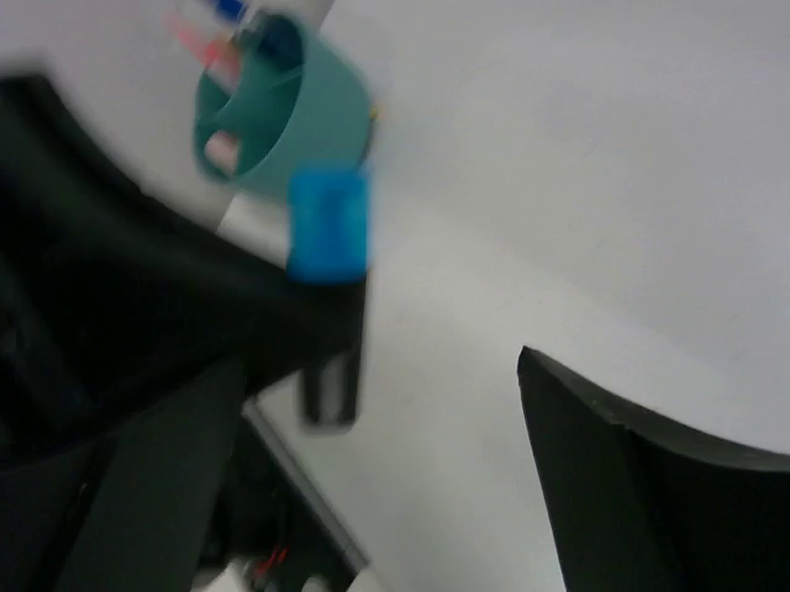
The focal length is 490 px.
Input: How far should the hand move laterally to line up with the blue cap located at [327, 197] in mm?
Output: left: 16 millimetres
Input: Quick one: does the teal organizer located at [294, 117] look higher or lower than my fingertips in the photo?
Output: higher
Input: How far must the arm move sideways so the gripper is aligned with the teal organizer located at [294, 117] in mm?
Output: left: 67 millimetres
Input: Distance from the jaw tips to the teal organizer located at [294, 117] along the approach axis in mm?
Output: 239 millimetres
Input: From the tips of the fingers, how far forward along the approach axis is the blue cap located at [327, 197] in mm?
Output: 39 millimetres
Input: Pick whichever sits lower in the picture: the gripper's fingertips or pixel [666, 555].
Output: pixel [666, 555]
